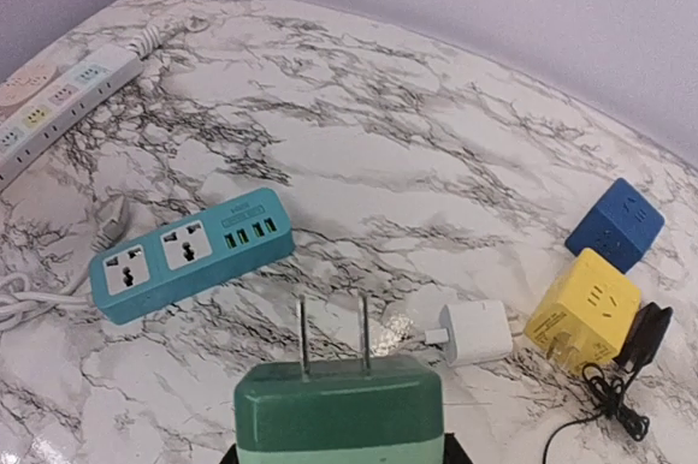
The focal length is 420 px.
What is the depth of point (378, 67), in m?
0.46
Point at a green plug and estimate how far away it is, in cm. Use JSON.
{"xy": [342, 436], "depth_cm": 7.0}
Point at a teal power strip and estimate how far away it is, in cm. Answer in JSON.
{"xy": [152, 271], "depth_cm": 28.1}
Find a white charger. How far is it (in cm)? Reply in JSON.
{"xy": [475, 334], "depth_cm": 26.2}
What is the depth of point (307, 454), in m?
0.07
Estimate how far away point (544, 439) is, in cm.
24.8
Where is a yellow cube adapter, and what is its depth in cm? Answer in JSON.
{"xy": [583, 319], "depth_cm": 23.2}
